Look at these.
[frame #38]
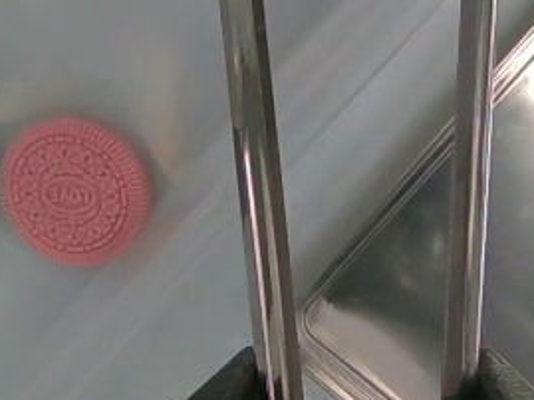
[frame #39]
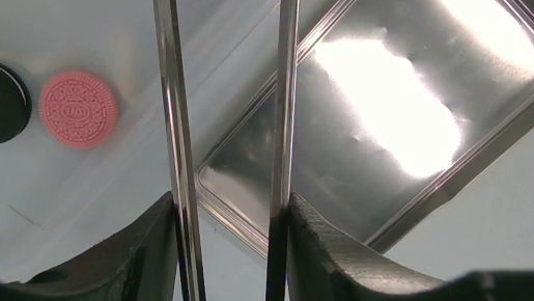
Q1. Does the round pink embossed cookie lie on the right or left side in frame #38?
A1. left

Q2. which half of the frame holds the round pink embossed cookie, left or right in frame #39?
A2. left

